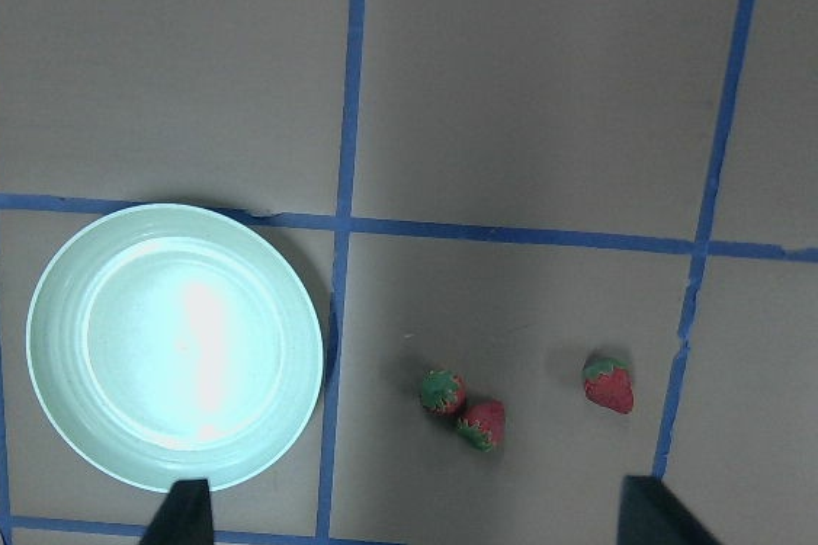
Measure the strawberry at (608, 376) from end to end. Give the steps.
True size ~ 3.2 cm
Edge pixels: (608, 358), (608, 407)
Size in pixels = 407 - 358 = 49 px
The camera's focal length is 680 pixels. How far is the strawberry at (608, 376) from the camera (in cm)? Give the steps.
Distance = focal length * true size / size in pixels = 680 * 3.2 / 49 = 44.4 cm
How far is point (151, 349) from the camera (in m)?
0.47
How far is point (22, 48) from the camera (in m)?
0.43
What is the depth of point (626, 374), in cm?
44.7
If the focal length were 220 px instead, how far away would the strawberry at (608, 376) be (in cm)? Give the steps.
Distance = focal length * true size / size in pixels = 220 * 3.2 / 49 = 14.4 cm
